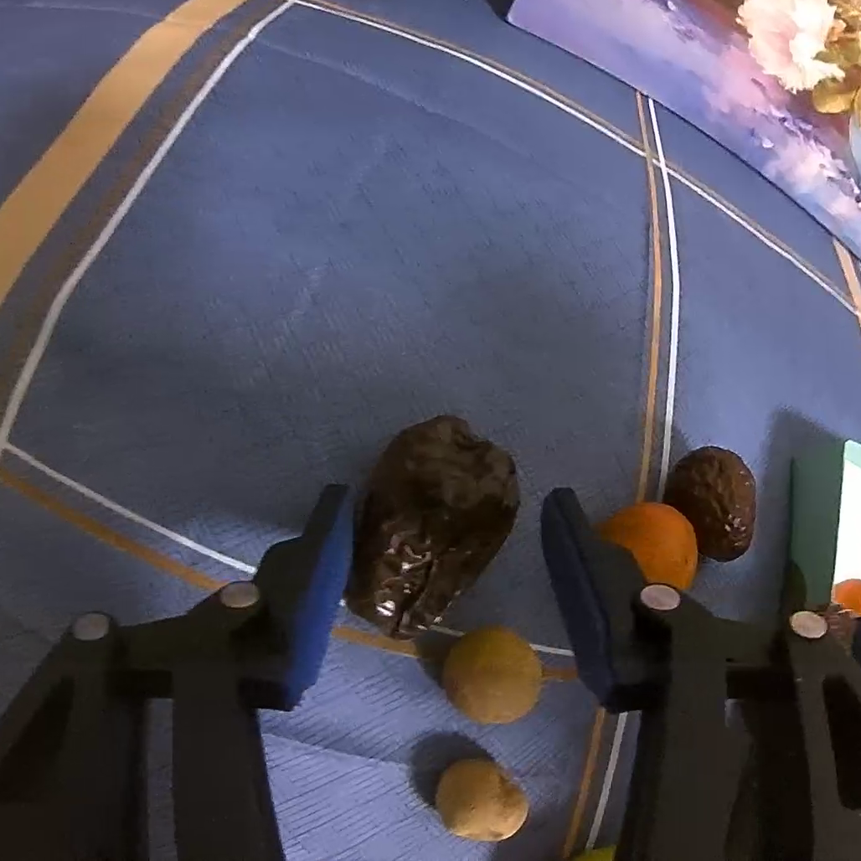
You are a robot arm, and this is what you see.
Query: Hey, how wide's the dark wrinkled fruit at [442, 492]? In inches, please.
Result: 1.3 inches.
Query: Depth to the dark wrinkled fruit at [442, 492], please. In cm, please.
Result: 11.0 centimetres.
